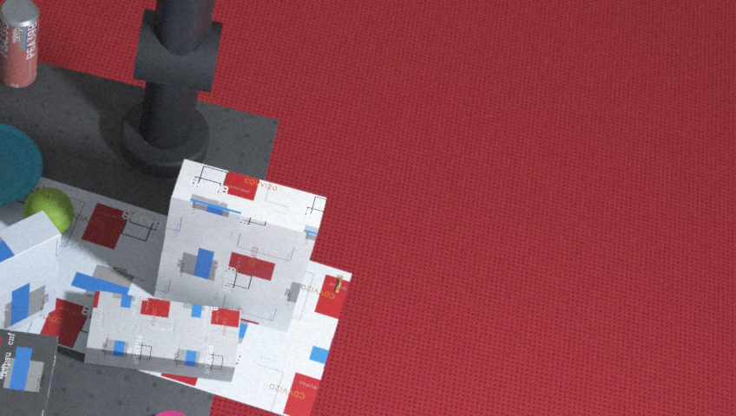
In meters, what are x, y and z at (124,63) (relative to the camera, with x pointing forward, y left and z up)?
(3.060, 0.469, 0.279)

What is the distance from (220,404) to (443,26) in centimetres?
102.4

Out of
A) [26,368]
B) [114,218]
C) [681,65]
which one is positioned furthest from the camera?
[681,65]

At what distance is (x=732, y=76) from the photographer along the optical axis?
3373 mm

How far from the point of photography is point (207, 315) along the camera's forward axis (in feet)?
6.558

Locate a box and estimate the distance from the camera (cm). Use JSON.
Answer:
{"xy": [163, 336], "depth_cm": 196.8}

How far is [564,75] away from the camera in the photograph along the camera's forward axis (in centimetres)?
327.6

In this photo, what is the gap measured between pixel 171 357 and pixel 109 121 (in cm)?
40.6

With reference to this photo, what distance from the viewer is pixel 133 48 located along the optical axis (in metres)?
3.086

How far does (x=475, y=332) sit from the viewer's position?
285.7 cm

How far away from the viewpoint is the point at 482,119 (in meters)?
3.161

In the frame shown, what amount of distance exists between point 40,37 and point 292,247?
4.355 feet

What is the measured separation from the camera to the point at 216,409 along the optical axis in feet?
8.730

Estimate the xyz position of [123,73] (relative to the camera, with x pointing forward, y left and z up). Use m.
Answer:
(3.046, 0.469, 0.259)

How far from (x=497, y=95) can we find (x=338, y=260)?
1.806 feet

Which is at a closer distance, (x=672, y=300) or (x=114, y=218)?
(x=114, y=218)

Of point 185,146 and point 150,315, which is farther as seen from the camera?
point 185,146

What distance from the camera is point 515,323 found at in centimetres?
288.6
